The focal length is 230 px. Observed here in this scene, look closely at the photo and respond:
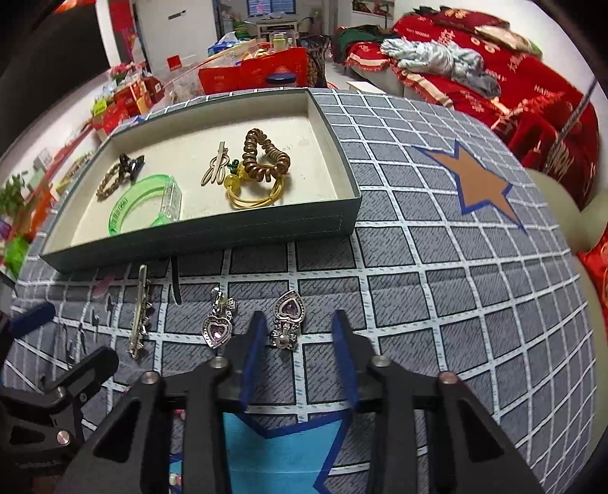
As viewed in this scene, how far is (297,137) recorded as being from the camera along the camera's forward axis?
0.223m

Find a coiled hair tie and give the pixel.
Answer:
[265,155]

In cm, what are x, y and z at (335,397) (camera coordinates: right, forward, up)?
(2.0, 10.7, -7.2)

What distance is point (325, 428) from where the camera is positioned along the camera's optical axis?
0.098 metres

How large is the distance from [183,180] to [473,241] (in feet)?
0.868

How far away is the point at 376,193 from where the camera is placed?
18.1 cm

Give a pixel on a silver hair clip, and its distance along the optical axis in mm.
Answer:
[139, 315], 124 mm

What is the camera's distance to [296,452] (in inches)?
3.59

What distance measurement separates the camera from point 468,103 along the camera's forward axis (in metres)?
0.641

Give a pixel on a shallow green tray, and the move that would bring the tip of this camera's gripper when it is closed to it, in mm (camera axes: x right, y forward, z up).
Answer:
(236, 231), offset (-39, 10, 53)

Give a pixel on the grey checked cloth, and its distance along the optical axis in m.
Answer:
[436,285], 0.137 m

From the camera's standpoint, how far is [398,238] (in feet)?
0.515

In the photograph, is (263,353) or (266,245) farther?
(266,245)

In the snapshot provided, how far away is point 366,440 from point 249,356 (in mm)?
81

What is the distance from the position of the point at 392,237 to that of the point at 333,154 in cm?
8.1

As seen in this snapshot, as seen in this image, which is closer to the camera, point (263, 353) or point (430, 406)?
point (430, 406)

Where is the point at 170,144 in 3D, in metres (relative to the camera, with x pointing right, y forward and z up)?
(-0.159, 0.234, 0.143)

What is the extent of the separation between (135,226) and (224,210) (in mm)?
86

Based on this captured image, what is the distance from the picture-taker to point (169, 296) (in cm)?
13.7

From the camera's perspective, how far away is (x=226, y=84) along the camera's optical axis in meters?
0.518

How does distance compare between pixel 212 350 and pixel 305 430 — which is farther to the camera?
pixel 212 350
